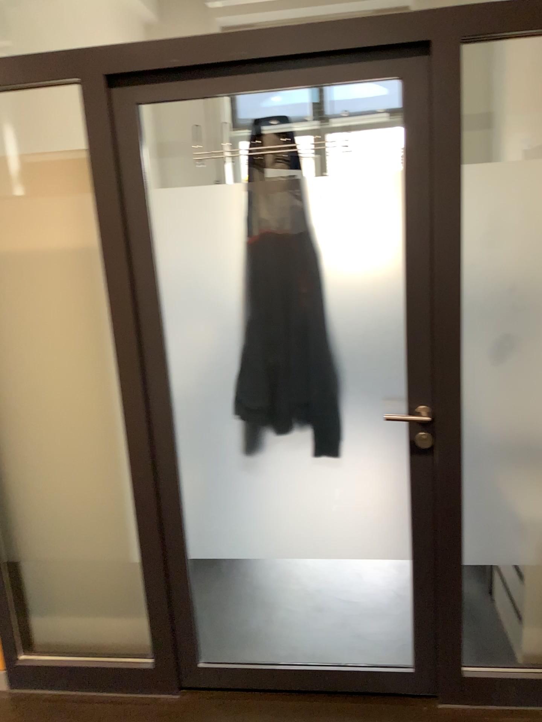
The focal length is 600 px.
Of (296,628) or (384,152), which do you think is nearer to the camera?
(384,152)

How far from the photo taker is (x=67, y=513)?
84.6 inches

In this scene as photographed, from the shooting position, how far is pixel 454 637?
77.6 inches

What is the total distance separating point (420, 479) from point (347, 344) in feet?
1.58

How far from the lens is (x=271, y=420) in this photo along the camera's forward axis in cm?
196

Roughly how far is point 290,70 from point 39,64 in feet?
2.34

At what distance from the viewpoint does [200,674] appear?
2.14 m

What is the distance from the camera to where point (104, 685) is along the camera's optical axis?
215 cm

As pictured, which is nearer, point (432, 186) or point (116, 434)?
point (432, 186)

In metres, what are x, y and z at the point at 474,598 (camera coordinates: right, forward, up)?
(0.81, 2.37, -0.97)

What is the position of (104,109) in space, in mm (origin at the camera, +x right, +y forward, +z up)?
(-473, 1712, 695)

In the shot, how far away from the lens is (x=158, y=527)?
2002mm

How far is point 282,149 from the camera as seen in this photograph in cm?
178

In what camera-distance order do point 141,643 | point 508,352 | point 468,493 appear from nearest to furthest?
1. point 508,352
2. point 468,493
3. point 141,643

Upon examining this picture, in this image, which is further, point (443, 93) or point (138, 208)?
point (138, 208)

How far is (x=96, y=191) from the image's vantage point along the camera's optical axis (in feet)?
5.78

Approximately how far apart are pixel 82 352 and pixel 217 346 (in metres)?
0.47

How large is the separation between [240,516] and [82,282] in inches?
36.4

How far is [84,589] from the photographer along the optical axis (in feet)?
7.36

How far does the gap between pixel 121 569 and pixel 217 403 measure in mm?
784

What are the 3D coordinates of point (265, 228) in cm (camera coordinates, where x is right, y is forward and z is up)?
(-1, 183, 38)

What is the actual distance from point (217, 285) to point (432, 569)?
1136 millimetres

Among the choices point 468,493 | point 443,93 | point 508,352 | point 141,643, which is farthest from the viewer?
point 141,643
